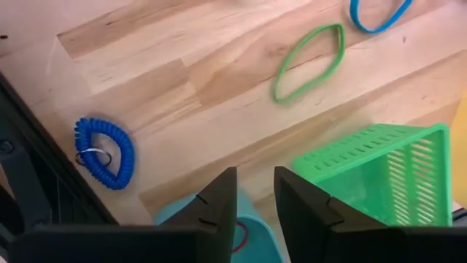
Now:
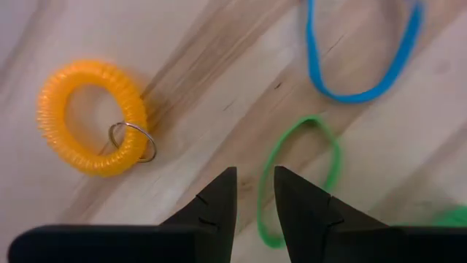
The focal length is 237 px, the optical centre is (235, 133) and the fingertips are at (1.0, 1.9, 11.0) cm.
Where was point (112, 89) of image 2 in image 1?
out of view
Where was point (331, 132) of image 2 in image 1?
[345, 42]
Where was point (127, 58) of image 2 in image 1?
out of view
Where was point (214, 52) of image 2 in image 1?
out of view
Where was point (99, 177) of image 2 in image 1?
out of view
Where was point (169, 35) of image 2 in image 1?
out of view
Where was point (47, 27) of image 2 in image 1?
out of view
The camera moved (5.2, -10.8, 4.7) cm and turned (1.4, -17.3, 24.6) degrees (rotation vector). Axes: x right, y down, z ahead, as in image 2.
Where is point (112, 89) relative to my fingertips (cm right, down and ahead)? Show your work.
Same point in image 1: out of view, so can't triangulate
Estimated depth ≈ 10.4 cm
Right of the camera = (x - centre x) · depth / focal length = (112 - 235) · 10.4 / 237 = -5.4 cm
Down from the camera = (y - centre y) · depth / focal length = (89 - 133) · 10.4 / 237 = -1.9 cm
From the fingertips = (right, down, depth) - fingertips = (-5.4, -1.9, 10.4) - (1.0, 1.9, 11.0) = (-6.4, -3.8, -0.6) cm
Between the fingers? no
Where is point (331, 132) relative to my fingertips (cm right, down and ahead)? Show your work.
Same point in image 1: (345, 42)
Lens distortion: small
Without the rotation = (345, 42) rotated by (-1.4, 17.3, -24.6) degrees = (384, -28)
Parallax in y = -28 - 132 = -160 px
Pixels from centre = -28 - 133 = -161 px
Depth = (focal length · move down - pixels from centre · move ahead) / parallax = (237 · (-10.8) - (-161) · 4.7) / (-160) = (-2559.6 - (-756.7)) / (-160) = -1802.9 / (-160) = 11.3 cm
Right of the camera = (x - centre x) · depth / focal length = (331 - 235) · 11.3 / 237 = 4.6 cm
Down from the camera = (y - centre y) · depth / focal length = (132 - 133) · 11.3 / 237 = 0.0 cm
From the fingertips = (right, down, depth) - fingertips = (4.6, 0.0, 11.3) - (1.0, 1.9, 11.0) = (3.6, -1.9, 0.3) cm
Between the fingers? maybe
